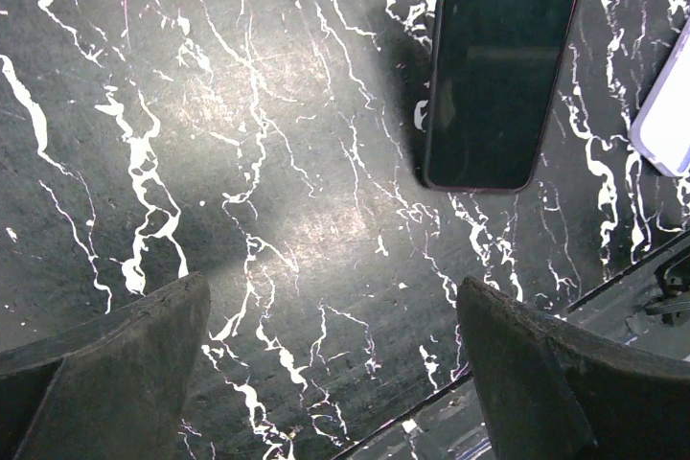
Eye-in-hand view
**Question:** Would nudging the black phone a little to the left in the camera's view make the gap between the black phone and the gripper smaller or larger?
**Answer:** smaller

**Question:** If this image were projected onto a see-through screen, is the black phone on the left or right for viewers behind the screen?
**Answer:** left

